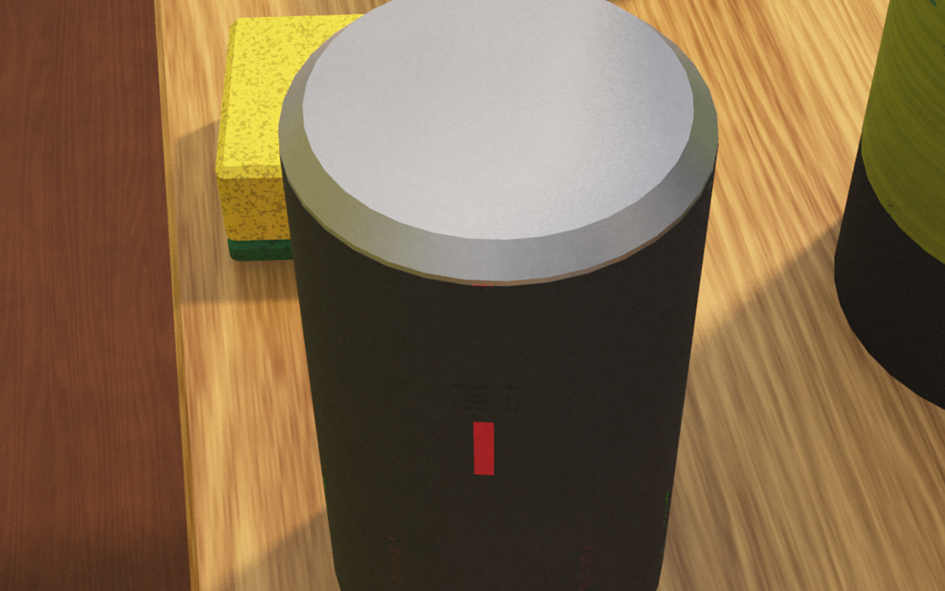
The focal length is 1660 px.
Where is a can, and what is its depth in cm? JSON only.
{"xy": [498, 288], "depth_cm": 22.9}
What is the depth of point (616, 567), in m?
0.29
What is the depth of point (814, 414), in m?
0.36
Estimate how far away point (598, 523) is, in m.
0.28
